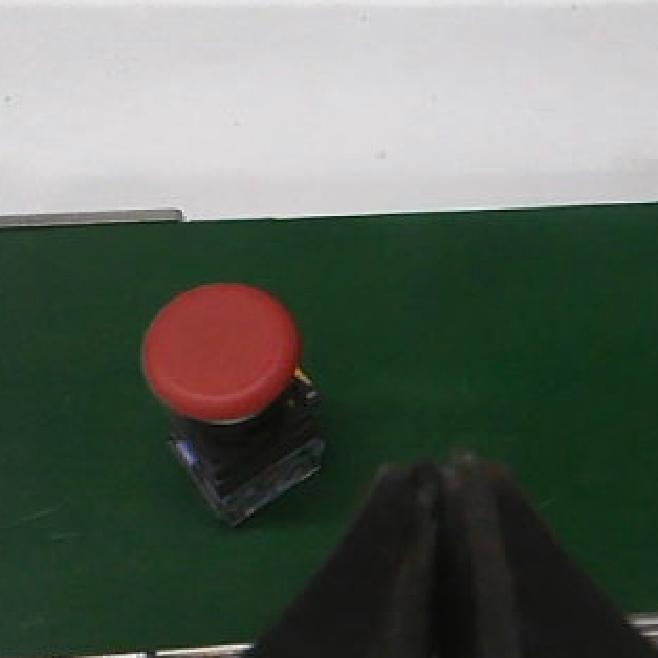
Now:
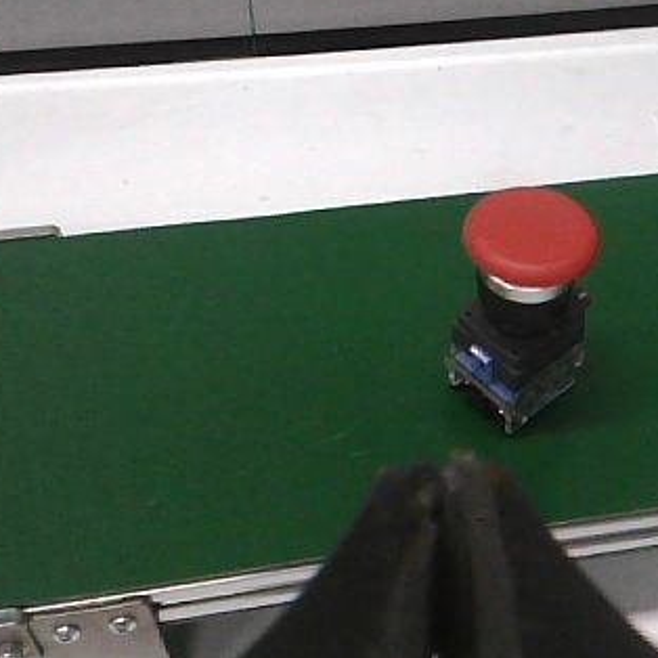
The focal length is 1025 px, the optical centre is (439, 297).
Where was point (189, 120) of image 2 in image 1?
[303, 52]
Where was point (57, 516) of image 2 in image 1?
[185, 552]
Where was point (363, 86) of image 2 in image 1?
[490, 24]
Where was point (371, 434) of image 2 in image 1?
hidden
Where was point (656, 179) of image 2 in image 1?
out of view
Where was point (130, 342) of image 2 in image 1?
hidden
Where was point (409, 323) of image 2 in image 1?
[551, 356]
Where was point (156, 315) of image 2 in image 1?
hidden
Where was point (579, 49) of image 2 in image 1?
out of view
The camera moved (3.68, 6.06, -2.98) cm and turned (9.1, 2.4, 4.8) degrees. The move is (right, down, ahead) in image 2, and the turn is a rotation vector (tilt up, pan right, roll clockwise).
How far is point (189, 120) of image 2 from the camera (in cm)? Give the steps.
In image 1: (303, 52)
Lens distortion: small
Corrected for the turn = (303, 52) rotated by (-9.1, -2.4, -4.8) degrees = (250, 232)
Shift in y = 232 - 120 = 112 px
Pixels from centre = 232 - 297 = -65 px
Depth = (focal length * move down - pixels from centre * move ahead) / shift = (1025 * 6.06 - (-65) * (-2.98)) / 112 = (6211.5 - 193.7) / 112 = 6017.8 / 112 = 53.7 cm
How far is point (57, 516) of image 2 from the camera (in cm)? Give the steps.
In image 1: (185, 552)
Lens distortion: small
Corrected for the turn = (185, 552) rotated by (-9.1, -2.4, -4.8) degrees = (154, 762)
Shift in y = 762 - 516 = 246 px
Pixels from centre = 762 - 297 = 465 px
Depth = (focal length * move down - pixels from centre * move ahead) / shift = (1025 * 6.06 - 465 * (-2.98)) / 246 = (6211.5 - (-1385.7)) / 246 = 7597.2 / 246 = 30.9 cm
